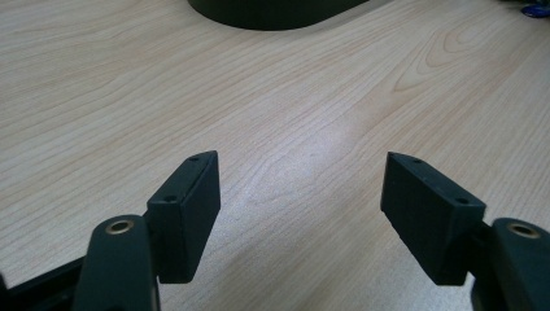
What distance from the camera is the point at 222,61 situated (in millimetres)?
202

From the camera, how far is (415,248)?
82 mm

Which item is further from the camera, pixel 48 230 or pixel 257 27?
pixel 257 27

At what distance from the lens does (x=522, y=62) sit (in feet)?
0.729

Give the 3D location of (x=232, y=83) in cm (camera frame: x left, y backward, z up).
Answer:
(2.8, -18.8, 4.8)

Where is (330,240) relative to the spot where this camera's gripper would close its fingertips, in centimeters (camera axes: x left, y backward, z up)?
(-1.5, -1.4, -3.1)

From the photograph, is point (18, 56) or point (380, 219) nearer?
point (380, 219)

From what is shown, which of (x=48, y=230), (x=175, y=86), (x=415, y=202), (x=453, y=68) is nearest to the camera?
(x=415, y=202)

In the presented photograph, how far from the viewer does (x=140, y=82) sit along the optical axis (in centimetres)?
18.3

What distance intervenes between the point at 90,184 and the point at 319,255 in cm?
11.4

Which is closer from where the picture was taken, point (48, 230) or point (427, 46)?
point (48, 230)

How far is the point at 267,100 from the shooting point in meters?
0.180

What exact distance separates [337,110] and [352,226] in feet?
0.252

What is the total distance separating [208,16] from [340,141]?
16.1 cm

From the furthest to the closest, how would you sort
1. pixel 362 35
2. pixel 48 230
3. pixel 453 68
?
1. pixel 362 35
2. pixel 453 68
3. pixel 48 230

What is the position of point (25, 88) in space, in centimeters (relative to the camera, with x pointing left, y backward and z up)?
(15.5, -17.3, 4.2)

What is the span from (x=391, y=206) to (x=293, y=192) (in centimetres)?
5.4

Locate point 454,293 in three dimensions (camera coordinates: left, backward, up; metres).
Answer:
(-0.074, -0.116, -0.057)

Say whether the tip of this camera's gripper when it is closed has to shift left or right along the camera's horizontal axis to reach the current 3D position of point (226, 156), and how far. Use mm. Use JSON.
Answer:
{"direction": "left", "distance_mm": 36}

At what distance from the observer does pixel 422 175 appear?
81 millimetres

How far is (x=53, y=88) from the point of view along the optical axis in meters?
0.175

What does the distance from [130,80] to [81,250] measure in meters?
0.112

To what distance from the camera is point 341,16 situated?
252 mm

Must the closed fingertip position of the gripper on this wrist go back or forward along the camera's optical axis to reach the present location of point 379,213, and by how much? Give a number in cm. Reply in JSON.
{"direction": "forward", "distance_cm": 2.3}

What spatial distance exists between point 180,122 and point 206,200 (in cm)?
9.2

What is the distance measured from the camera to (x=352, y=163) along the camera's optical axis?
153 millimetres

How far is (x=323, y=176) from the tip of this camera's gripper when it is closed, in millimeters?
37
